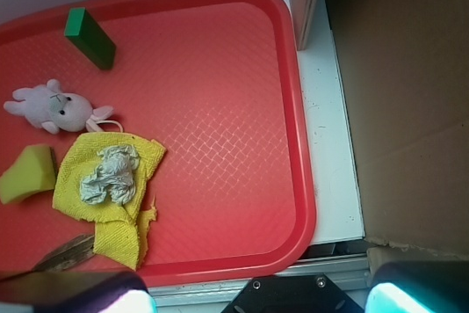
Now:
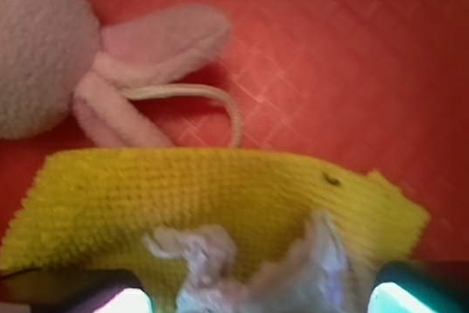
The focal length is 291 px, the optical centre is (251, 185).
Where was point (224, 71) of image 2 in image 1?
[121, 118]
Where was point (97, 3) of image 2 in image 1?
[93, 103]
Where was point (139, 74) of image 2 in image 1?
[98, 118]
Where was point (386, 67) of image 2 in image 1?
[161, 115]
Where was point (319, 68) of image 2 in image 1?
[144, 116]
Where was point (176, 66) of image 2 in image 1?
[105, 116]
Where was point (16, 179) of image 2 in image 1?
[71, 144]
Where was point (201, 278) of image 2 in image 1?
[108, 161]
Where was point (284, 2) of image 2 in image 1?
[136, 101]
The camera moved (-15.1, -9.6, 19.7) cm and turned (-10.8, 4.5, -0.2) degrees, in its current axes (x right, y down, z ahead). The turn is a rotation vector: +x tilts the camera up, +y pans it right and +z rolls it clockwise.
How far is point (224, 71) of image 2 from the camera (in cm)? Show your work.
Match in image 1: (121, 118)
Lens distortion: small
Without the rotation = (121, 118) rotated by (10.8, -4.5, 0.2) degrees = (83, 52)
Parallax in x = 83 − 224 = -141 px
Pixels from centre = 83 − 251 = -168 px
Depth = (focal length × move right − pixels from centre × move ahead) / parallax = (291 × (-15.1) − (-168) × 19.7) / (-141) = (-4394.1 − (-3309.6)) / (-141) = -1084.5 / (-141) = 7.7 cm
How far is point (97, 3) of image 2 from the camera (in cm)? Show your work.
Match in image 1: (93, 103)
Lens distortion: too large to triangulate
Estimated depth ≈ 6.8 cm
